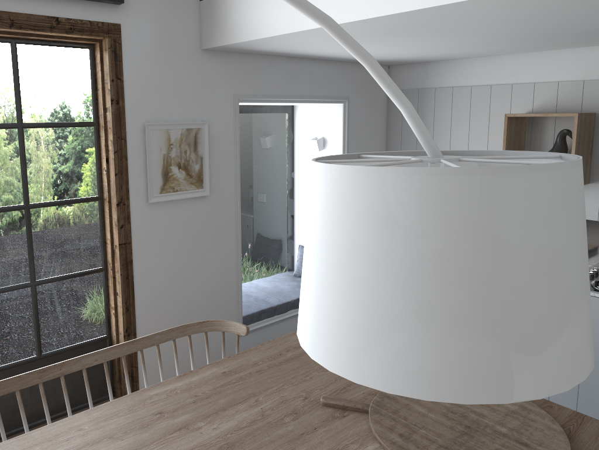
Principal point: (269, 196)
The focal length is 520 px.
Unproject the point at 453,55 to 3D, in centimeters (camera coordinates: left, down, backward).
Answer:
(-131, -101, -369)

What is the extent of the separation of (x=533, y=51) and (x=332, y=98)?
1413 mm

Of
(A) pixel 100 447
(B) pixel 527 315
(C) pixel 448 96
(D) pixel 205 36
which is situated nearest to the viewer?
(B) pixel 527 315

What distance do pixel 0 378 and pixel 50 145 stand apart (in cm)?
129

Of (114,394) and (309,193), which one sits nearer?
(309,193)

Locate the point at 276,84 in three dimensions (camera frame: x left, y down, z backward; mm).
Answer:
(-45, -791, -3640)

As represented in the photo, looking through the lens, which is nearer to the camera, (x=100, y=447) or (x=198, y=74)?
(x=100, y=447)

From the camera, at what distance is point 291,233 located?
472cm

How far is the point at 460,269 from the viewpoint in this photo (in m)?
0.63

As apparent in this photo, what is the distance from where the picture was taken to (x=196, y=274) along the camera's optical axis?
3387 mm

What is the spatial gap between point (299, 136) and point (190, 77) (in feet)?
5.15

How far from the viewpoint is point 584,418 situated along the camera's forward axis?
1.70m

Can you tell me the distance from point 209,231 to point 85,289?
84 cm

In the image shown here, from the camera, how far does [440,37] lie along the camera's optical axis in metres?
2.82

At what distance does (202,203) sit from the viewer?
3.35 metres

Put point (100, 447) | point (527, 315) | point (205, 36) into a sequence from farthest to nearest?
point (205, 36), point (100, 447), point (527, 315)

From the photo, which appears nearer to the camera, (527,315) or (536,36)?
(527,315)

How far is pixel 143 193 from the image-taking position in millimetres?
3072

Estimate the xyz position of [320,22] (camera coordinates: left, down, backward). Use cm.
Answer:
(-8, -26, -77)

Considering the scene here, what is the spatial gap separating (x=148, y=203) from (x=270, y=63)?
51.2 inches

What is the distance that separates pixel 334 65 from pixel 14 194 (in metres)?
2.46

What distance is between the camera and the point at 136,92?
2969 mm

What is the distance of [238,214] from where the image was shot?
354 centimetres
